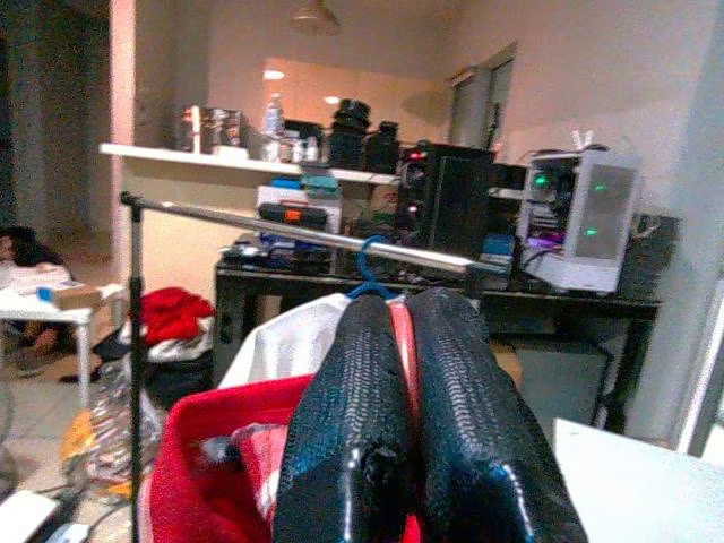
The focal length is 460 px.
Need to know the nearer one: the point at (629,523) or the point at (330,353). Return JSON.
=> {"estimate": "point at (330,353)"}
Compute the depth of the point at (417,492) in camera coordinates. In cm, please. Return JSON.
=> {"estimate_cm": 6.4}
How far does the camera sit from the point at (380,322)? In cm, please. Return JSON.
=> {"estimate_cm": 7.7}
between the point at (641,471) and the point at (306,407) which is further from camera
Return JSON.
=> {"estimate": "point at (641,471)"}
Find the depth of the point at (78,472). In cm, please. Return JSON.
=> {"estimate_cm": 128.1}
Taking depth into account, what's the distance between the point at (306,407) and the point at (78,472)? In cm, please. Return JSON.
=> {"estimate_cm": 156.4}
Measure the point at (330,353) to the point at (641,471), straight line. In cm, please. Return JSON.
=> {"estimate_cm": 59.4}
